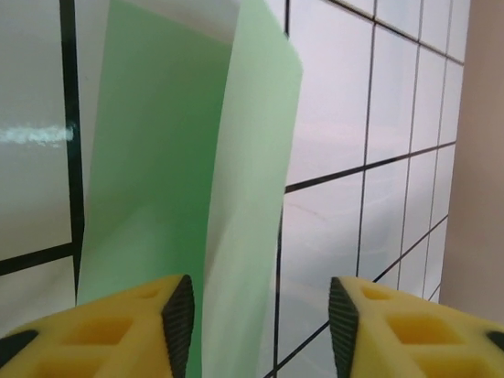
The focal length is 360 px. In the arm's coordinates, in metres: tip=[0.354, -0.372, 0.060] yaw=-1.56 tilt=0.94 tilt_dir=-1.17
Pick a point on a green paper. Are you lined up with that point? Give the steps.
Green paper: at (259, 113)
Where the gripper would land if lowered straight down: (147, 246)
Error right in the picture ≈ 0.058 m
Error up in the picture ≈ 0.044 m
Picture right, in the arm's axes = (cos(yaw), sin(yaw)) = (cos(-1.56), sin(-1.56)) = (0.011, -1.000)
Picture up, in the arm's axes = (-sin(yaw), cos(yaw)) = (1.000, 0.011)
Move = error right * picture right + error up * picture up = 0.058 * (0.011, -1.000) + 0.044 * (1.000, 0.011) = (0.045, -0.058) m
Target = tip + move = (0.354, -0.372) + (0.045, -0.058) = (0.399, -0.430) m
Length of the move = sqrt(0.045^2 + (-0.058)^2) = 0.073 m
Lined up (within 0.02 m)? 0.073 >= 0.02, so no
